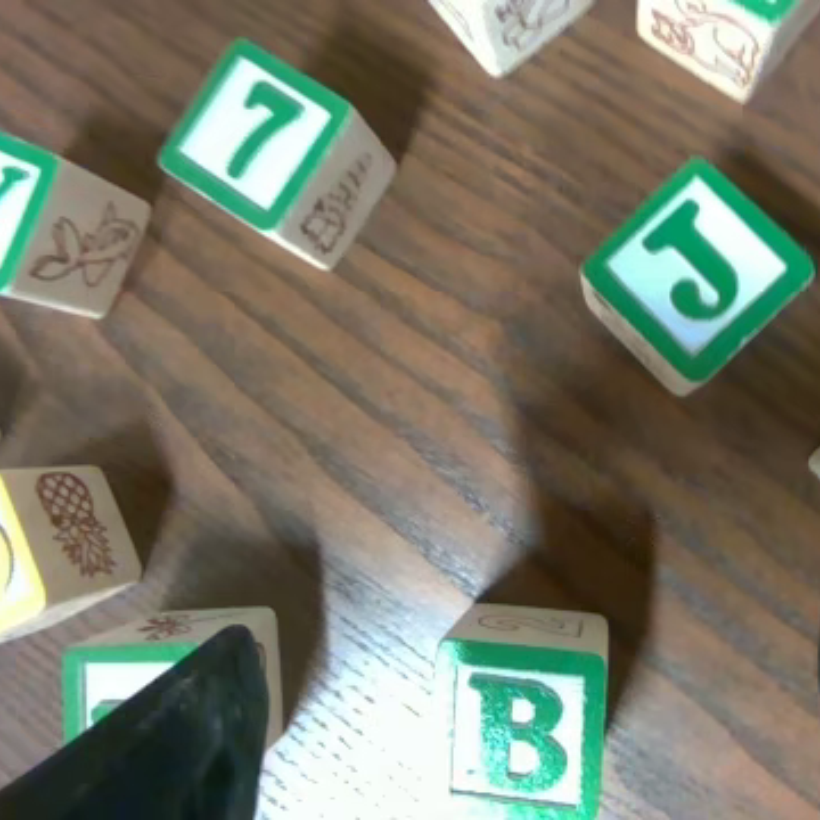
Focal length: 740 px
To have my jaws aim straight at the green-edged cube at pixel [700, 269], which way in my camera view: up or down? up
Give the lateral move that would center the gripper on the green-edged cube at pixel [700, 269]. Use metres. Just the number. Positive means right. 0.031
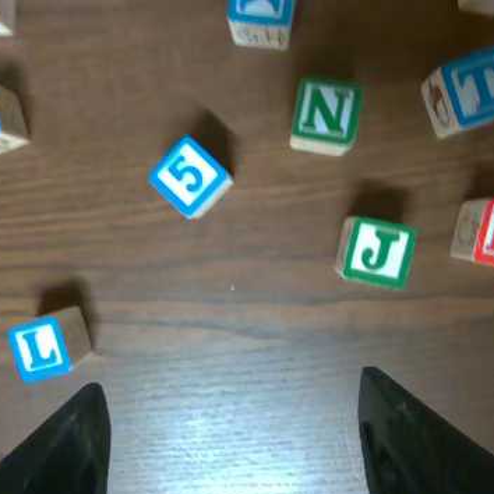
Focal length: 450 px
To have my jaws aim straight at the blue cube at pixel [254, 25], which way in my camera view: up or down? up
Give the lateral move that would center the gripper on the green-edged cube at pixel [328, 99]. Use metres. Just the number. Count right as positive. 0.050
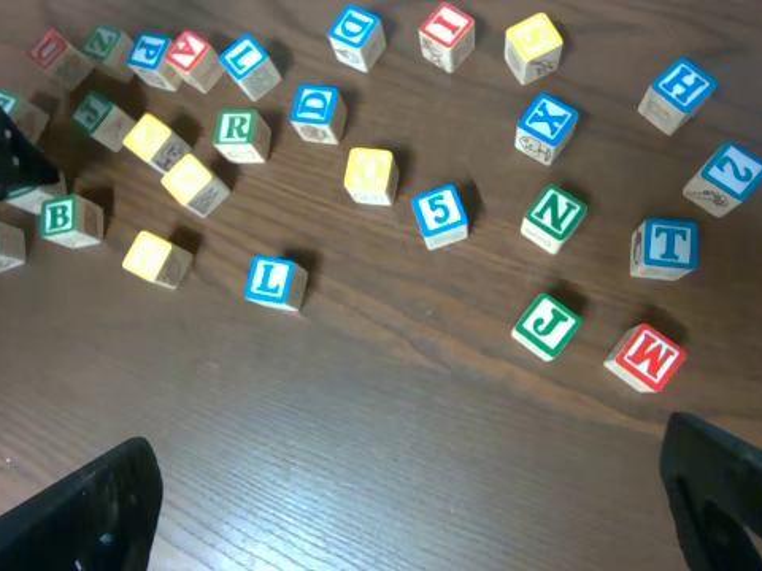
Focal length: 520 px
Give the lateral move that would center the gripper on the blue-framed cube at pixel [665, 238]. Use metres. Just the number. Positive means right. 0.164
